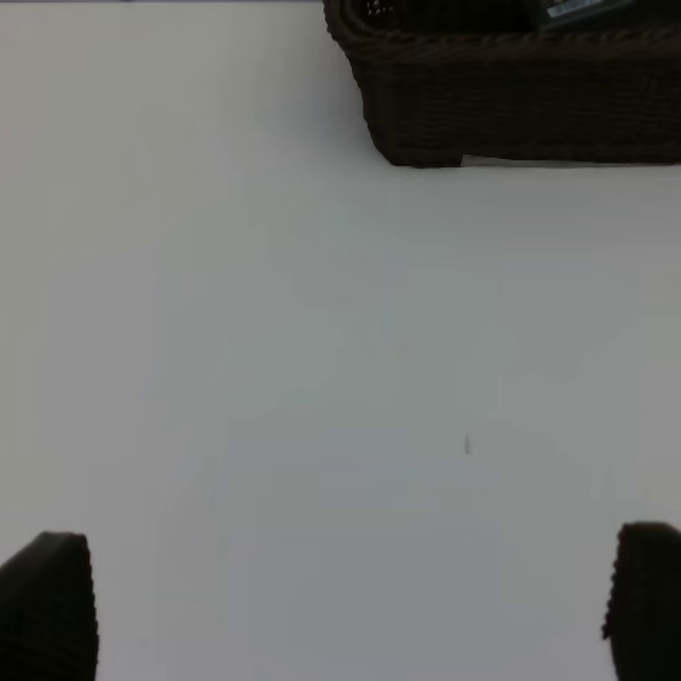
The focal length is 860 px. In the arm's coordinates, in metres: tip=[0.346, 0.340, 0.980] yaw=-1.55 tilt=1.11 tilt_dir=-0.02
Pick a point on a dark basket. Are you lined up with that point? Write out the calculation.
Dark basket: pixel (561, 100)
Where the gripper would land if lowered straight down: below the image
Gap right in the image: about 0.147 m
Gap up in the image: about 0.368 m
Image right, in the arm's axes = (cos(yaw), sin(yaw)) = (cos(-1.55), sin(-1.55)) = (0.021, -1.000)
Image up, in the arm's axes = (-sin(yaw), cos(yaw)) = (1.000, 0.021)
Move = gap right * image right + gap up * image up = 0.147 * (0.021, -1.000) + 0.368 * (1.000, 0.021) = (0.371, -0.139) m
Goal = tip + move = (0.346, 0.340) + (0.371, -0.139) = (0.717, 0.201) m
Length of the move = sqrt(0.371^2 + (-0.139)^2) = 0.396 m
Lined up (within 0.02 m)? 0.396 >= 0.02, so no
